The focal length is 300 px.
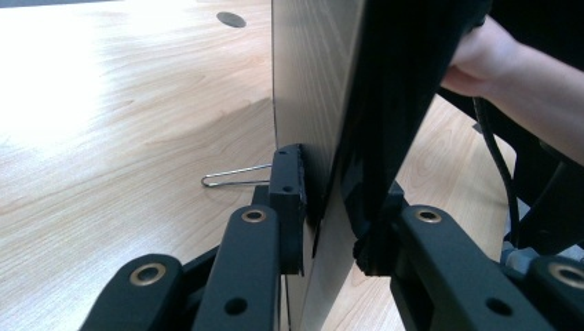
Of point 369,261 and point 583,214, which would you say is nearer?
point 369,261

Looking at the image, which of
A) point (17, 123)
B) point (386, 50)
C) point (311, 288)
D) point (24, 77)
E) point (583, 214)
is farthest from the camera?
point (583, 214)

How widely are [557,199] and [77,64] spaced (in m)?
0.637

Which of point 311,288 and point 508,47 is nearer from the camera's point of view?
point 311,288

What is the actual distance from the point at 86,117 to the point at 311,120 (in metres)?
0.276

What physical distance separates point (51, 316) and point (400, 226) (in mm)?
215

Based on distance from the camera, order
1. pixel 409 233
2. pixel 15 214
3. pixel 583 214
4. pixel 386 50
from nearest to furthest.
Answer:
pixel 386 50
pixel 409 233
pixel 15 214
pixel 583 214

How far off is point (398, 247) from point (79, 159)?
0.883 ft

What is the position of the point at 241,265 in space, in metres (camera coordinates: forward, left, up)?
(0.059, 0.010, -0.020)

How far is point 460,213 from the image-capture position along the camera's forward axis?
379 mm

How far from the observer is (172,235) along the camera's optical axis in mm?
236

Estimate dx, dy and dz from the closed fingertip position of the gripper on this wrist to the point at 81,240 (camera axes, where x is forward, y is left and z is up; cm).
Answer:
(9.9, 15.9, -5.1)

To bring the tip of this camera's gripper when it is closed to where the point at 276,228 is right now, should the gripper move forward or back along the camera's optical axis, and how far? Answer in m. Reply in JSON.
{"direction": "back", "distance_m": 0.040}

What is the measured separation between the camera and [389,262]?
85 mm

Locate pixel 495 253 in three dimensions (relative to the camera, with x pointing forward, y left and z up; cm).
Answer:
(35.5, -24.3, -10.5)

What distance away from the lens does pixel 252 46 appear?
465 mm

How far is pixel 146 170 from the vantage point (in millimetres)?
264

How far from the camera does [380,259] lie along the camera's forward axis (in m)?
0.086

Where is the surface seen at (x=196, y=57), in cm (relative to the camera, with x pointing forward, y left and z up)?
(39.6, 12.7, 14.4)

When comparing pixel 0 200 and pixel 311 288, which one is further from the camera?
pixel 0 200

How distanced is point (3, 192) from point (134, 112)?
0.124 m

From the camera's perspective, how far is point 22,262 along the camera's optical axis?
191 mm

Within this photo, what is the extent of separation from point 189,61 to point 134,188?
0.204 meters

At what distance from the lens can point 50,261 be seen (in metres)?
0.197

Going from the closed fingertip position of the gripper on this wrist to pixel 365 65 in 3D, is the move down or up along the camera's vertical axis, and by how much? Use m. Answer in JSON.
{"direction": "up", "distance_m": 0.018}

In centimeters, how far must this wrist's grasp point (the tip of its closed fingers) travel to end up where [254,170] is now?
20.1

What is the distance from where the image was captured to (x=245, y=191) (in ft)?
0.942
